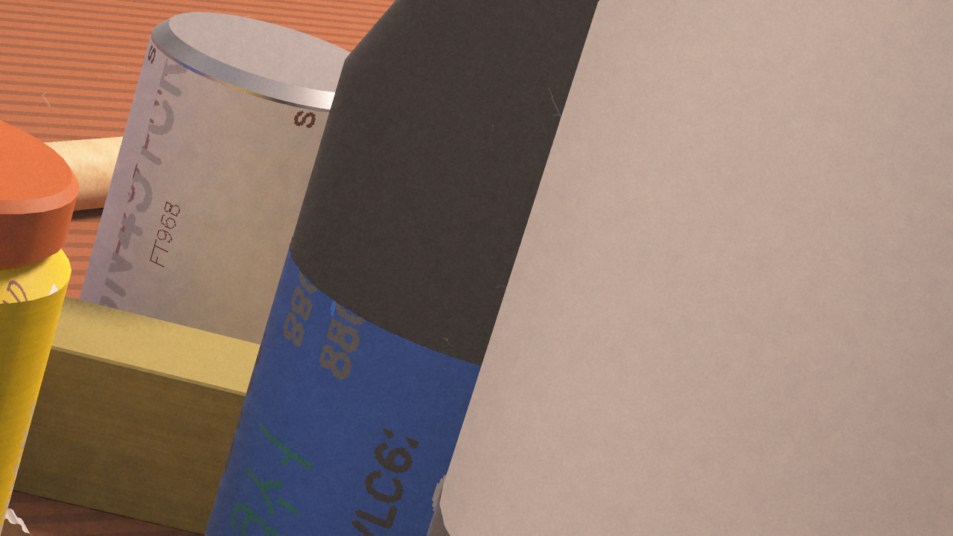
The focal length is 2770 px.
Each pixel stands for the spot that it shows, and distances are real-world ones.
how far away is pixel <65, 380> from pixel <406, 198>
roughly 27.0 cm
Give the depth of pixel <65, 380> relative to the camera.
roughly 73.3 cm
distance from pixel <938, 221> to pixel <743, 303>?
roughly 2.7 cm
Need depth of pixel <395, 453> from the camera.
roughly 49.4 cm
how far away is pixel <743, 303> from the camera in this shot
roughly 35.9 cm
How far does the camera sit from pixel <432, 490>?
roughly 49.5 cm
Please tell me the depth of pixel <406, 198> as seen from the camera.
roughly 48.5 cm
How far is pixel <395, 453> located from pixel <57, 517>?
roughly 26.3 cm
